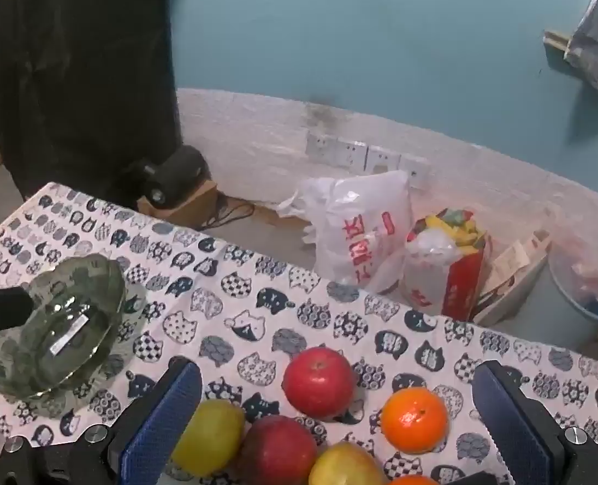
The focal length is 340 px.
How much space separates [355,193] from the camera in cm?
79.6

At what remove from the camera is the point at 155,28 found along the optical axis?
0.812 meters

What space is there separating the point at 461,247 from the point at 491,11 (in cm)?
52.4

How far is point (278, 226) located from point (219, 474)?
2.904 feet

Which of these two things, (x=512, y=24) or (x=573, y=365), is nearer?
(x=573, y=365)

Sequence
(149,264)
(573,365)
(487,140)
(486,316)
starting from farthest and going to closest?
(486,316) → (487,140) → (149,264) → (573,365)

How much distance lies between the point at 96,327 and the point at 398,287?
2.451 ft

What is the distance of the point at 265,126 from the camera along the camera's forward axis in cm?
94.1

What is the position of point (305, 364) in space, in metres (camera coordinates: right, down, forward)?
(0.004, 0.114, 0.302)

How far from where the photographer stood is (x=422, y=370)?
1.108ft

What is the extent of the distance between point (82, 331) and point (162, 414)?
0.406 meters

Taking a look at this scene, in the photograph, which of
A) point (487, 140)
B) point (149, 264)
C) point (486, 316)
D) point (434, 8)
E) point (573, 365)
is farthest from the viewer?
point (486, 316)

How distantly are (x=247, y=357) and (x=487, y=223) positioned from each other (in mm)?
703

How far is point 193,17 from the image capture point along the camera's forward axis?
0.809m

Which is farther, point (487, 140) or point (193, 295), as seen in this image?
point (487, 140)

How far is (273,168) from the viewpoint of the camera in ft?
3.338

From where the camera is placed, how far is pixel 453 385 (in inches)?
12.74

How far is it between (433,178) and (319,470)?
731 millimetres

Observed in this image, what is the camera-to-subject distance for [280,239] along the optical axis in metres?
1.064

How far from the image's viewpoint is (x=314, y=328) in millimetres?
386

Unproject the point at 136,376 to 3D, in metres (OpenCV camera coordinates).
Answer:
(-0.183, 0.141, 0.320)

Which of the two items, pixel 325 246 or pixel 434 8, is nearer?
pixel 434 8

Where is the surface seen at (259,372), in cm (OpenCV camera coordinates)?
(-4.6, 14.1, 34.9)
